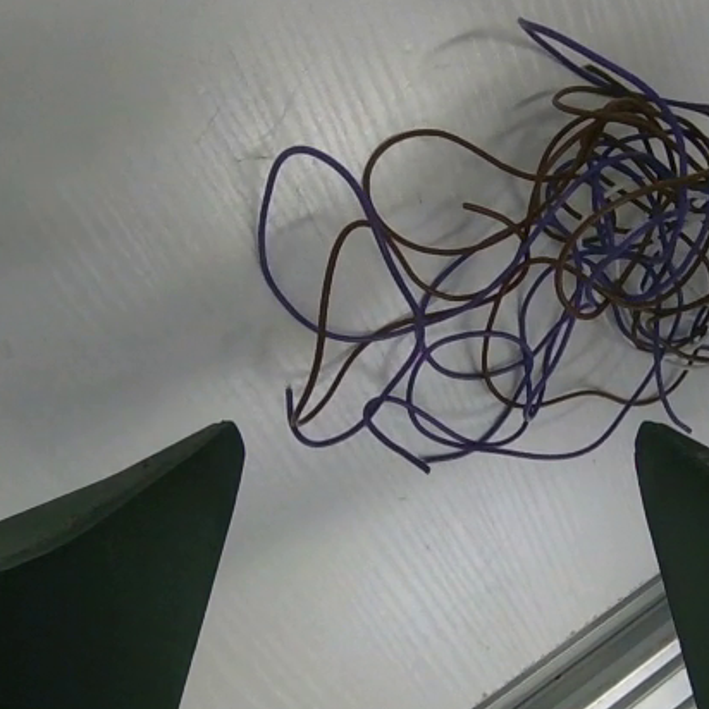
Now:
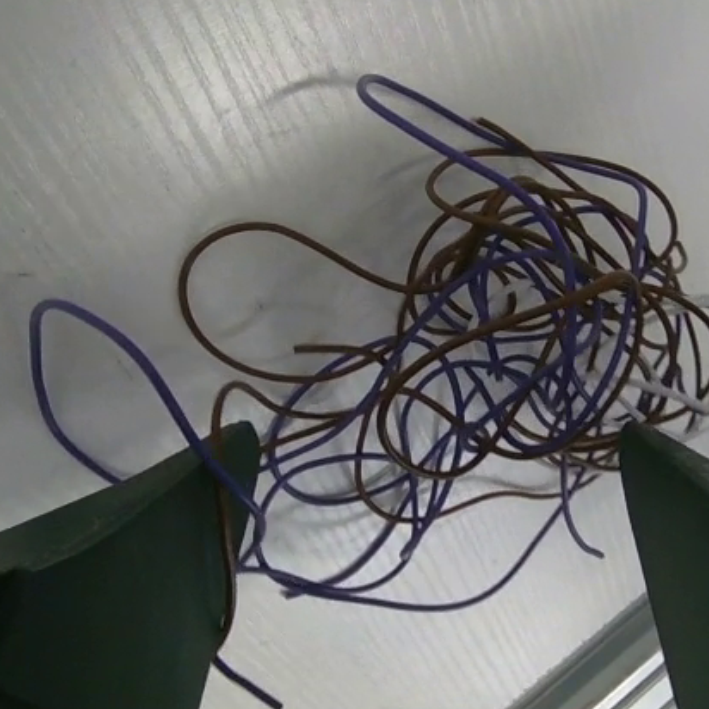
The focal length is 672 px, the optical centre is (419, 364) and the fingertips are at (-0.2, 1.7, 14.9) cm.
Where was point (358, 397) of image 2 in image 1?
[495, 274]
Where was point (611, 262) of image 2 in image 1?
[696, 167]
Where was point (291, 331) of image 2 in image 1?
[443, 220]
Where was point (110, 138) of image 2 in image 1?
[332, 63]
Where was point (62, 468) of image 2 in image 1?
[276, 330]
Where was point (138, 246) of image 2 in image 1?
[343, 140]
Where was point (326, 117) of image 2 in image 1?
[481, 59]
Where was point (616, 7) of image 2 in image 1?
out of view
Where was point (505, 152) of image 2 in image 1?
[610, 91]
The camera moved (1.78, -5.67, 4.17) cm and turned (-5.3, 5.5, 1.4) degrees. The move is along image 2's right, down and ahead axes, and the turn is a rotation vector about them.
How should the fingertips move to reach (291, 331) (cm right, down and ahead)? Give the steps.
Match in image 1: (443, 220)
Lens distortion: small
With the camera's turn undone = (443, 220) rotated by (5.3, -5.5, -1.4) degrees = (374, 153)
Disparity in y = 153 − 331 = -178 px
Pixels from centre = 153 − 364 = -211 px
Depth = (focal length × move down − pixels from centre × move ahead) ÷ disparity = (672 × (-5.67) − (-211) × 4.17) ÷ (-178) = (-3810.24 − (-879.87)) ÷ (-178) = -2930.37 ÷ (-178) = 16.5 cm
Right of the camera = (x − centre x) × depth ÷ focal length = (291 − 419) × 16.5 ÷ 672 = -3.1 cm
Down from the camera = (y − centre y) × depth ÷ focal length = (331 − 364) × 16.5 ÷ 672 = -0.8 cm
Offset = (right, down, depth) − fingertips = (-3.1, -0.8, 16.5) − (-0.2, 1.7, 14.9) = (-2.9, -2.5, 1.6) cm
Between the fingers? no
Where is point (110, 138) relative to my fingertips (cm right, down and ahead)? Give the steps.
Match in image 1: (332, 63)
Lens distortion: small
With the camera's turn undone = (332, 63) rotated by (5.3, -5.5, -1.4) degrees = (251, -18)
Disparity in y = -18 − 138 = -156 px
Pixels from centre = -18 − 364 = -382 px
Depth = (focal length × move down − pixels from centre × move ahead) ÷ disparity = (672 × (-5.67) − (-382) × 4.17) ÷ (-156) = (-3810.24 − (-1592.94)) ÷ (-156) = -2217.3 ÷ (-156) = 14.2 cm
Right of the camera = (x − centre x) × depth ÷ focal length = (110 − 419) × 14.2 ÷ 672 = -6.5 cm
Down from the camera = (y − centre y) × depth ÷ focal length = (138 − 364) × 14.2 ÷ 672 = -4.8 cm
Offset = (right, down, depth) − fingertips = (-6.5, -4.8, 14.2) − (-0.2, 1.7, 14.9) = (-6.3, -6.5, -0.7) cm
Between the fingers? no
